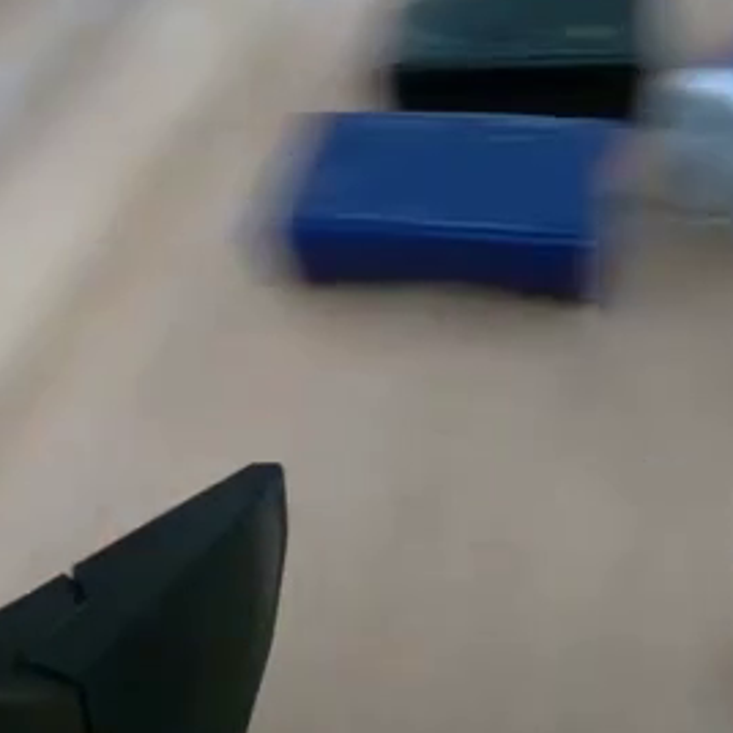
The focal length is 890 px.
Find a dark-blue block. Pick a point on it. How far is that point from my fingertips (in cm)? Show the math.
Where the fingertips would meet: pixel (515, 499), depth ≈ 10.9 cm
Dark-blue block: pixel (444, 195), depth ≈ 16.0 cm
Ahead = object depth - fingertip depth = 16.0 - 10.9 = 5.1 cm
Right of the fingertips ≈ -0.8 cm
Down from the fingertips ≈ -4.6 cm
Distance = √(ahead² + right² + down²) = √(5.1² + (-0.8)² + (-4.6)²) = 6.9 cm
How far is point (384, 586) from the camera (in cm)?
13.0
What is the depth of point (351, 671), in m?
0.123
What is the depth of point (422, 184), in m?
0.163
